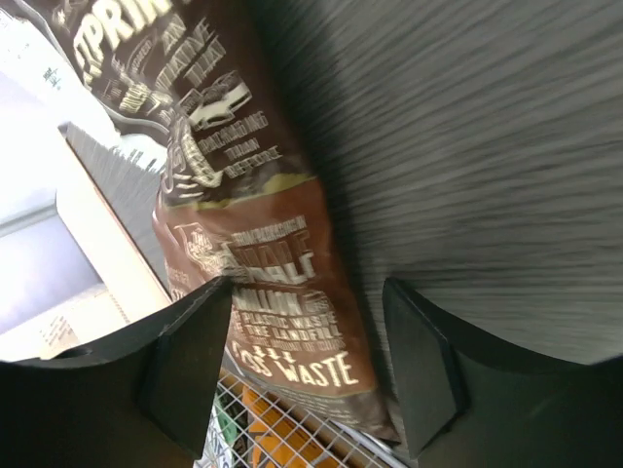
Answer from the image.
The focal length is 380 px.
Query: The dark brown bag @ (253, 195) is how far from the camera? Round it.
Result: It's roughly 12 centimetres from the lens.
Query: Is the surface at (370, 80) more in the foreground than the surface at (33, 188)? Write 1 for yes and 0 for no.
Result: 1
Query: how far away is the surface at (418, 389) from the camera in this shot
Round it.
Result: Approximately 10 centimetres.
Query: How far from the camera would you say the surface at (136, 281) is? Round it.
Result: About 47 centimetres from the camera.
Query: Of the surface at (404, 161) and the surface at (92, 297), which one is farther from the camera?
Result: Probably the surface at (92, 297).
Query: Taking 30 centimetres as the threshold, is the surface at (595, 337) beyond it from the camera? Write 1 for yes and 0 for no.
Result: 0
